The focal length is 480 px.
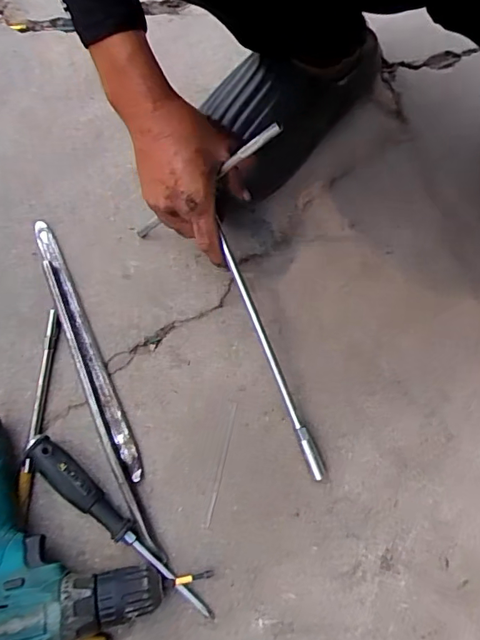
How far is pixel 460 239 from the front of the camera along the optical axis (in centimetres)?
51.9

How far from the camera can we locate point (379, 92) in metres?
0.58

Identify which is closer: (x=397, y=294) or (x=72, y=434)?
(x=72, y=434)

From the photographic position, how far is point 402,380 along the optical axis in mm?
469

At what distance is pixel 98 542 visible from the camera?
420mm

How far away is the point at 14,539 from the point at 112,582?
0.09 metres

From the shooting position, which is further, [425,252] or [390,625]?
[425,252]

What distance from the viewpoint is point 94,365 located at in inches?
18.25

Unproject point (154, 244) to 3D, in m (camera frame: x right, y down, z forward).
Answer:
(-0.092, -0.082, 0.520)

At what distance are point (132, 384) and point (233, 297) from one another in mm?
133

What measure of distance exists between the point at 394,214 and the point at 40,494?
0.45 metres

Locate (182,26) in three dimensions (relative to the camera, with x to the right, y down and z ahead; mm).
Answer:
(-75, -383, 632)

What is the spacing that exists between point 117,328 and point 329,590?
30.7cm

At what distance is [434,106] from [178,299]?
387 millimetres

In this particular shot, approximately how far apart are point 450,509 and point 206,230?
33.2 centimetres

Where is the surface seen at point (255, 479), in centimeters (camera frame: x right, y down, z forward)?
(1.4, 14.6, 44.1)

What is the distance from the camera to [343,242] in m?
0.52

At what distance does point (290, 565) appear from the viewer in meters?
0.42

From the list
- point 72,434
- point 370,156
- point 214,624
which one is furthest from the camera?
point 370,156

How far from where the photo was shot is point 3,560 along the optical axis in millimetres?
376

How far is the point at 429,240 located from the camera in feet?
1.70

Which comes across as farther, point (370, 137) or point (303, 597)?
point (370, 137)

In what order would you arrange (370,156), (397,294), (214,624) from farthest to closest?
(370,156) > (397,294) > (214,624)
